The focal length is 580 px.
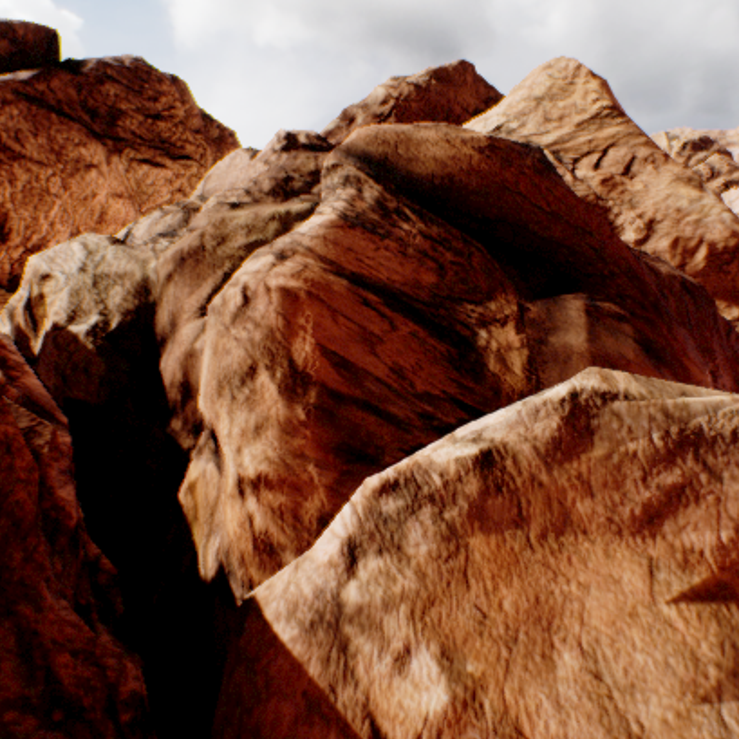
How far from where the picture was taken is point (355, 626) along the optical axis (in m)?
4.26

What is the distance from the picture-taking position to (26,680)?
461cm

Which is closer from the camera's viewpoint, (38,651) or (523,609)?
(523,609)

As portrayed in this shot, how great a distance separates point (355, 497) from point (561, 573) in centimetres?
172

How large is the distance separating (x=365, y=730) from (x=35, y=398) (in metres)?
5.95

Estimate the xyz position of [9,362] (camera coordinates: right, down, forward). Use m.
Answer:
(-4.40, -0.10, 7.72)

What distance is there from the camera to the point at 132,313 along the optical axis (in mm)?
11858

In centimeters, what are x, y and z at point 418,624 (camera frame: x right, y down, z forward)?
(37, 182, 414)

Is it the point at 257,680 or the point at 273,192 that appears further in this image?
the point at 273,192

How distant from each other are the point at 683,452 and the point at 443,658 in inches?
89.4

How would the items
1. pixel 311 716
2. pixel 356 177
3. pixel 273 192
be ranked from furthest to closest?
pixel 273 192 → pixel 356 177 → pixel 311 716

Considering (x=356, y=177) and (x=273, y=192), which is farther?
(x=273, y=192)

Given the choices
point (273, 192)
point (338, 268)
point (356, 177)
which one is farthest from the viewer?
point (273, 192)

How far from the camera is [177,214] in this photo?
654 inches

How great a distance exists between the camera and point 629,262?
10774 millimetres

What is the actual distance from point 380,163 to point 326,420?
19.0ft

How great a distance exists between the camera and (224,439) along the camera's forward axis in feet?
25.1

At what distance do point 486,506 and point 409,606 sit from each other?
94 cm

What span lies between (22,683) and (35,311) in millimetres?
10436

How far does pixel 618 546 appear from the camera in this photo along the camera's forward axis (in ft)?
13.7

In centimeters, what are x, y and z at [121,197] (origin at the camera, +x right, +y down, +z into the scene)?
(-1261, -893, 3155)

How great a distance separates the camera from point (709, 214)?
3276 cm

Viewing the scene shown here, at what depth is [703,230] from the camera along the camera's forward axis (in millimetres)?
32361
